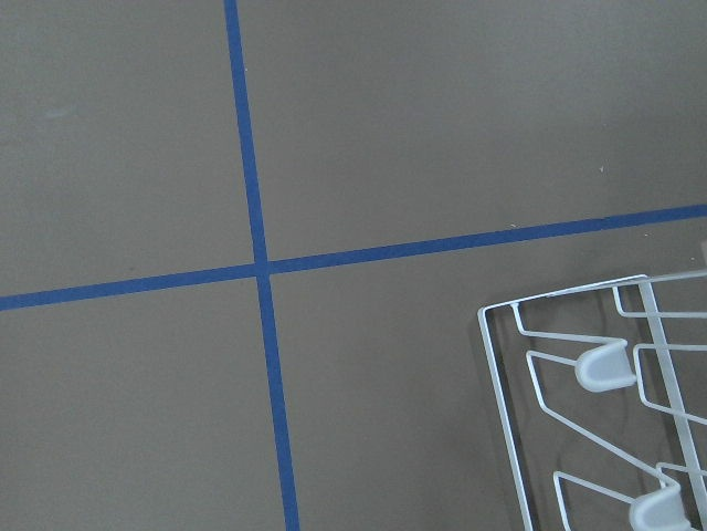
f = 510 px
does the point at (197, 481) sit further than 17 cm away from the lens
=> yes
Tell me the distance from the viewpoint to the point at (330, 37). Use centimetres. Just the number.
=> 41.9
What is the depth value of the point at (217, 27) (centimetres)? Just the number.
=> 41.7
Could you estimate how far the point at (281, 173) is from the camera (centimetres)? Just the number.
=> 40.4
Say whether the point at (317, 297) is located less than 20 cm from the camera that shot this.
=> no
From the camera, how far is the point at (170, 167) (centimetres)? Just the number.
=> 40.2
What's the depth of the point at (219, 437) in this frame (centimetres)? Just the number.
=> 37.9
